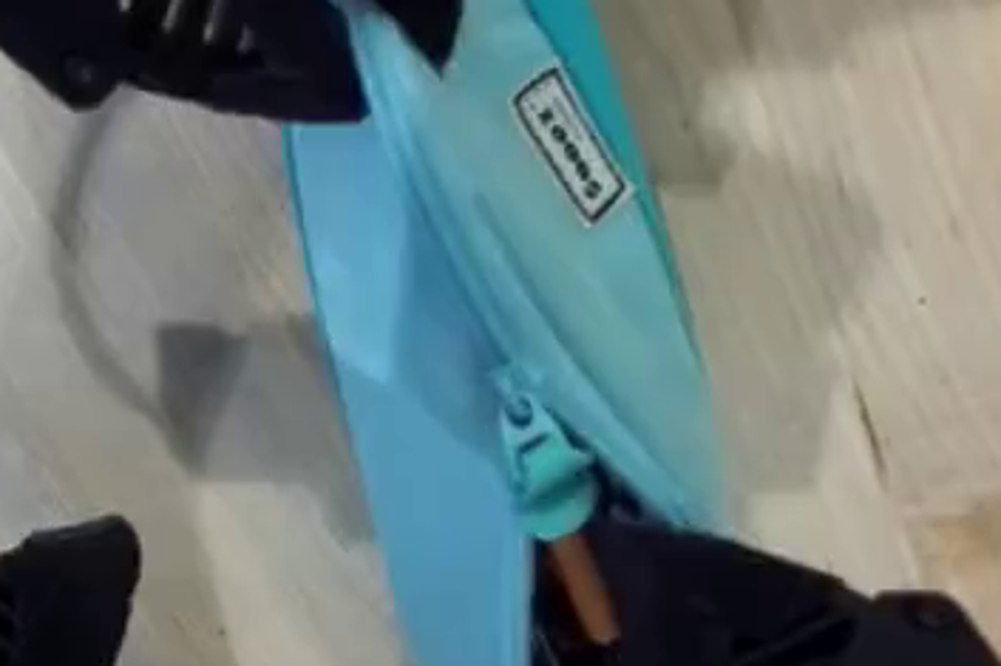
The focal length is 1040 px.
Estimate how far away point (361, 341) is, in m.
0.23
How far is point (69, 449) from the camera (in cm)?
32.0
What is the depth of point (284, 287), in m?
0.29
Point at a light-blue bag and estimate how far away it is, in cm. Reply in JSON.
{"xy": [497, 293], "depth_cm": 19.1}
